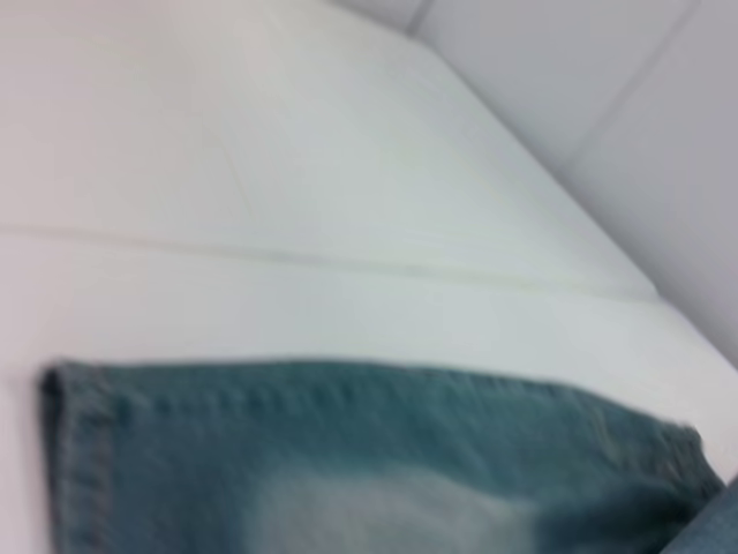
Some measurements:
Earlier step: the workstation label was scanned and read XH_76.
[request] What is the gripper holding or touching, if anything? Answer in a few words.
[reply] Can't tell; no gripper visible
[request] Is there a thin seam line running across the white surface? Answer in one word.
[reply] Yes
[request] How far does the spot at pixel x=408, y=244 lie from the point of view of this shot (cm)? Round it. Number only.
[reply] 61
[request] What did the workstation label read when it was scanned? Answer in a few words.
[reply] XH_76
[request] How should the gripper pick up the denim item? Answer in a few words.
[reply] Pinch an edge and lift gently
[request] Need the camera-distance difference: the spot at pixel x=590, y=184 minus the spot at pixel x=238, y=314. Use cm. Round it. Number only.
[reply] 61
